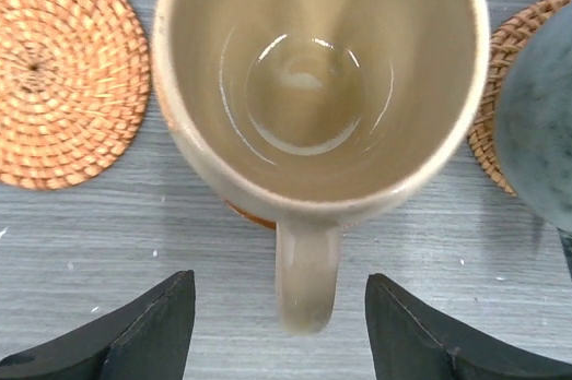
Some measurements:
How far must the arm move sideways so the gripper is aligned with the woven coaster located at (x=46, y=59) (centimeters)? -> left by 11
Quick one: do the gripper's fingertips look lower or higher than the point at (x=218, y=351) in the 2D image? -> Higher
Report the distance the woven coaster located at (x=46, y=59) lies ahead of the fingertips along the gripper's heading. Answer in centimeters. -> 10
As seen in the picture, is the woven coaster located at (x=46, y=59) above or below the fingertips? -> Above
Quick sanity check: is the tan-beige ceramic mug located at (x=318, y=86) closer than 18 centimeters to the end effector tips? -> Yes
